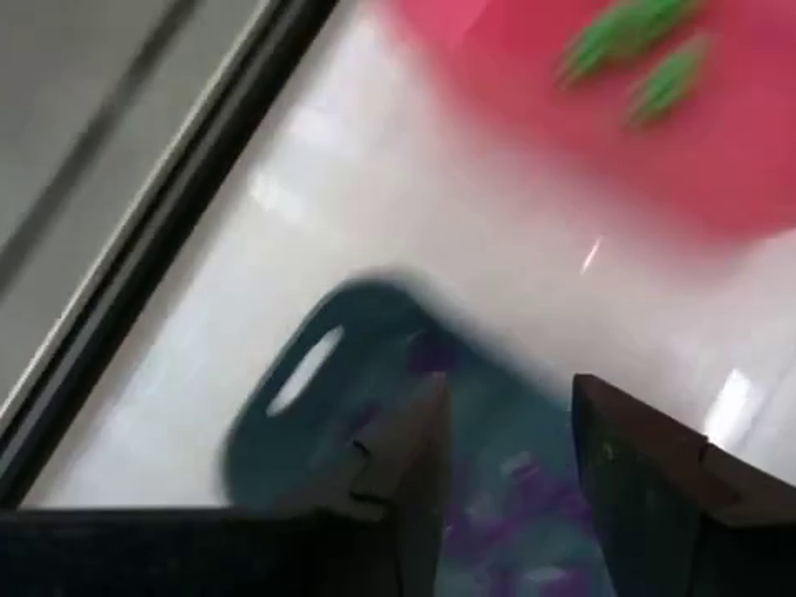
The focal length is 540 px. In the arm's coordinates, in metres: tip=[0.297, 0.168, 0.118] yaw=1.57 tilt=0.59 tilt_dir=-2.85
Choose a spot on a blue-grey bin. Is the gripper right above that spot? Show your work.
Blue-grey bin: pixel (319, 373)
Where the gripper would land: (544, 409)
Offset right in the image ≈ -0.084 m
Offset up in the image ≈ 0.014 m
Image right, in the arm's axes = (cos(yaw), sin(yaw)) = (cos(1.57), sin(1.57)) = (0.001, 1.000)
Image up, in the arm's axes = (-sin(yaw), cos(yaw)) = (-1.000, 0.001)
Move = offset right × image right + offset up × image up = -0.084 × (0.001, 1.000) + 0.014 × (-1.000, 0.001) = (-0.014, -0.084) m
Target = tip + move = (0.297, 0.168) + (-0.014, -0.084) = (0.283, 0.084) m
Distance to move = √((-0.014)² + (-0.084)²) = 0.085 m
Lined up (within 0.02 m)? 0.085 ≥ 0.02, so no
